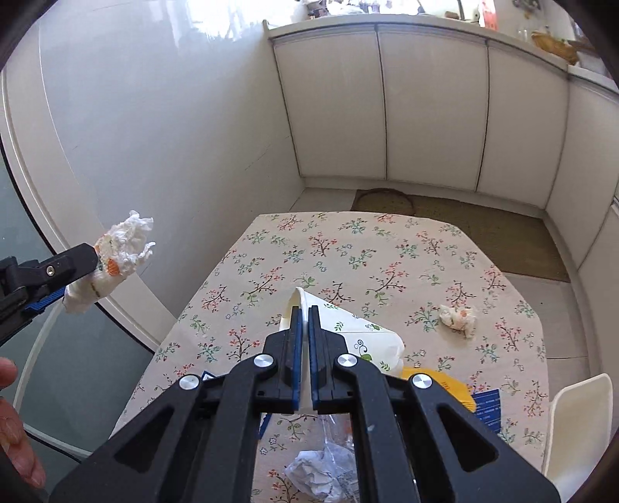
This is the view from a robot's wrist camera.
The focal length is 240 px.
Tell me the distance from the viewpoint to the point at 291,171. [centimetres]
Approx. 99.6cm.

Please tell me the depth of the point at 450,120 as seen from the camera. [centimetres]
Approx. 64.1cm.

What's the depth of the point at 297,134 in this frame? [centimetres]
Approx. 92.2cm.

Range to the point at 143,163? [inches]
Approx. 15.1in.

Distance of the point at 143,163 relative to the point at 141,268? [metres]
Approx. 0.220m.

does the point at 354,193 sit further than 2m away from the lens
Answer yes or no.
No.

